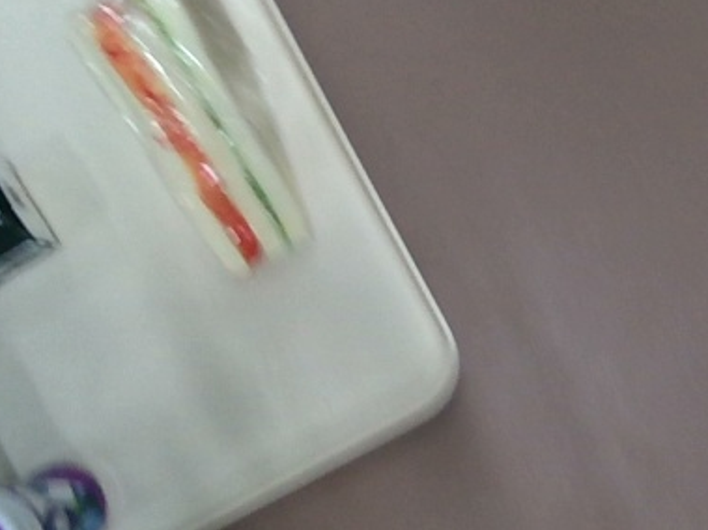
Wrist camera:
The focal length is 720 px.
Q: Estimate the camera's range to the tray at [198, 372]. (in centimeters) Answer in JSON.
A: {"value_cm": 39.7}
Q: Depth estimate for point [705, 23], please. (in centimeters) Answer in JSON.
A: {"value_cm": 37.9}
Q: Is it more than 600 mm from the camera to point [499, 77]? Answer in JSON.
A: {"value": false}
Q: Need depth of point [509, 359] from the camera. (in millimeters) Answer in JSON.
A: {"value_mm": 381}
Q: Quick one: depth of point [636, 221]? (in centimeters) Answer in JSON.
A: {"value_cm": 37.7}
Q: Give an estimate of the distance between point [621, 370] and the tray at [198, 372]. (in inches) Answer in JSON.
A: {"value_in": 9.0}
